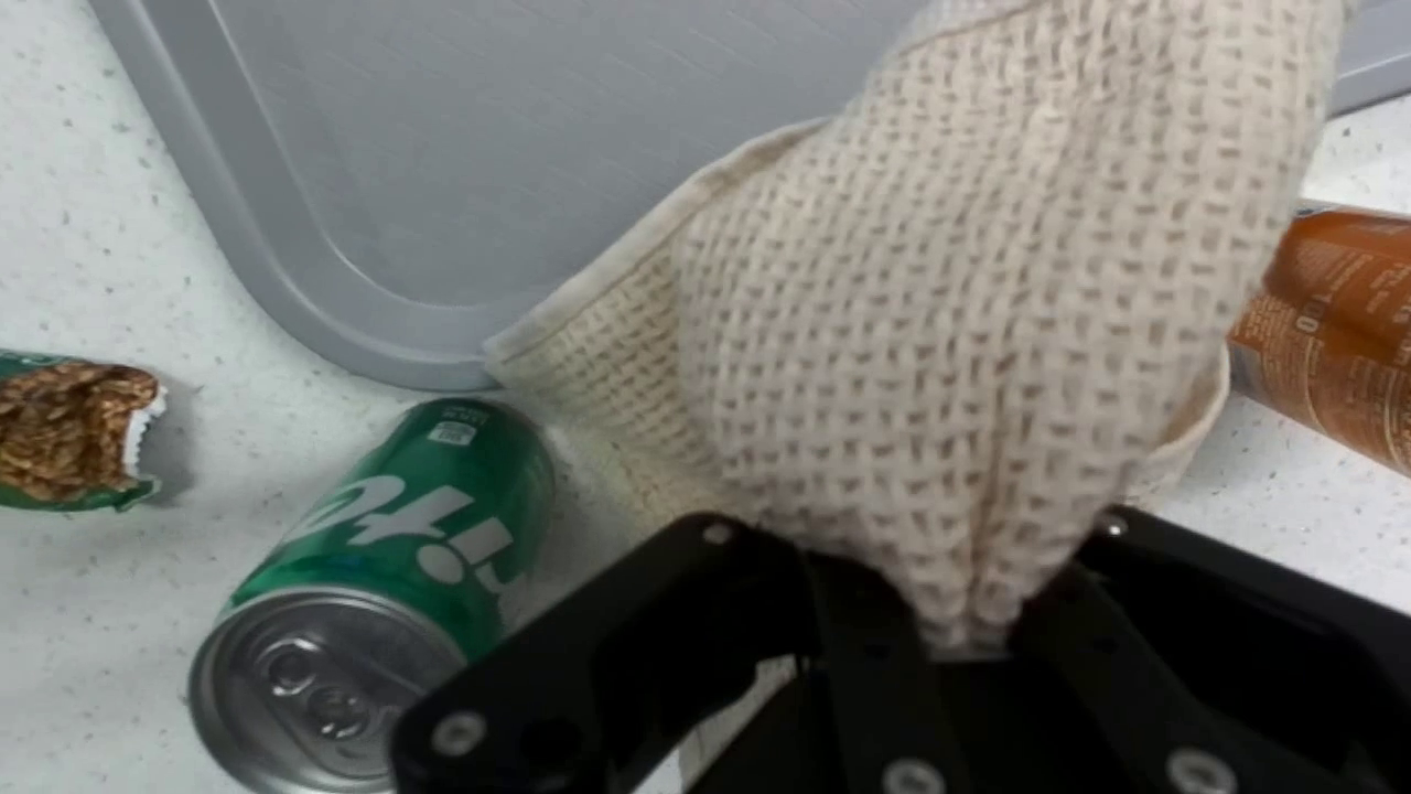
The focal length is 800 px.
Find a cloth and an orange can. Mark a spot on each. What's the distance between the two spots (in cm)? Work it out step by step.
Cloth: at (948, 309), depth ≈ 10.7 cm
Orange can: at (1339, 332), depth ≈ 18.4 cm
Gap across the image ≈ 11.2 cm
Depth gap = 18.4 − 10.7 = 7.7 cm
Straight-line distance = √(gap across the image² + depth gap²) = √(11.2² + 7.7²) = 13.6 cm
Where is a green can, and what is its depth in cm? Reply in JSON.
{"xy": [408, 529], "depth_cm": 16.6}
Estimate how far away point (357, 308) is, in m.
0.223
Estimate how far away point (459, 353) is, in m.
0.225
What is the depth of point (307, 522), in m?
0.174
